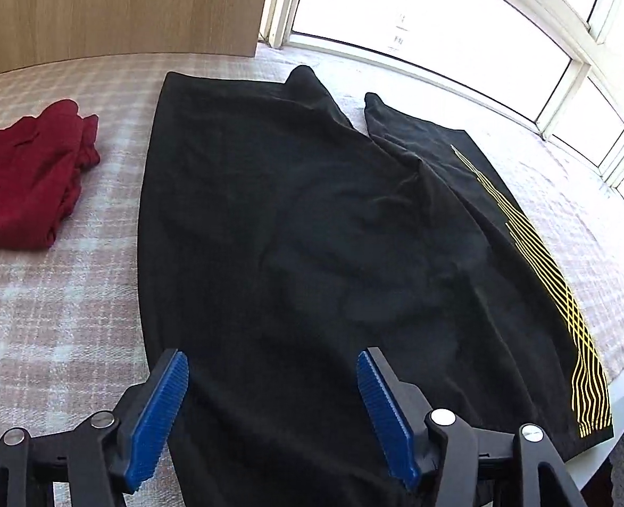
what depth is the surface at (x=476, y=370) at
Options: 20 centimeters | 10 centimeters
20 centimeters

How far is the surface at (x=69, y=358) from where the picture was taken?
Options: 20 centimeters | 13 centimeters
13 centimeters

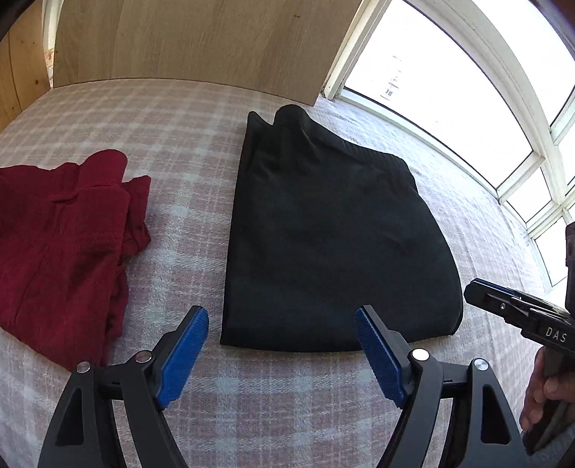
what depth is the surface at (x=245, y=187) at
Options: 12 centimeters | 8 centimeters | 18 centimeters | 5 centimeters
18 centimeters

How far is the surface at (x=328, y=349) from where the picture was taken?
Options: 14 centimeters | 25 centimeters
14 centimeters

